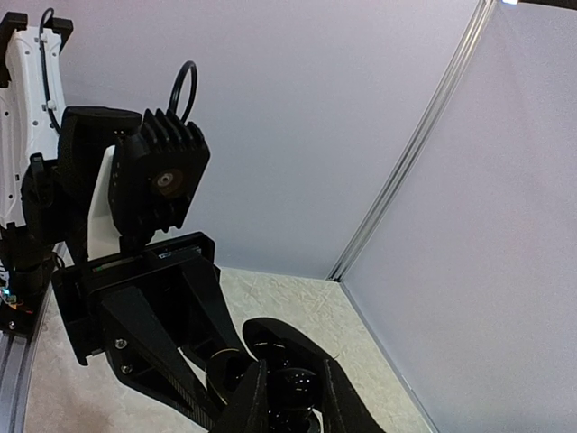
For this photo, is the point at (255,255) or the point at (502,317) closer to the camera? Use a full sentence. Of the point at (502,317) and the point at (255,255), the one nearer the lens is the point at (502,317).
Is the point at (361,264) in front of the point at (491,178), as seen from the camera? (yes/no) no
How far from the camera would you say the point at (203,411) is? No need to be exact. Use a full sentence. The depth of the point at (203,411) is 4 inches.
At what distance from the camera does the point at (402,373) appear? No need to be exact. Use a full sentence. The distance from the camera to the point at (402,373) comes out to 25 inches.
Estimate how far from the lens the point at (453,60) is. No need to be exact. Use a full sentence. The distance between the lens and the point at (453,60) is 26 inches.
How far are the point at (502,317) and the point at (402,373) from each other? No need to be exact. Use a full sentence. A string stretched from the point at (502,317) to the point at (402,373) would measure 11 inches.
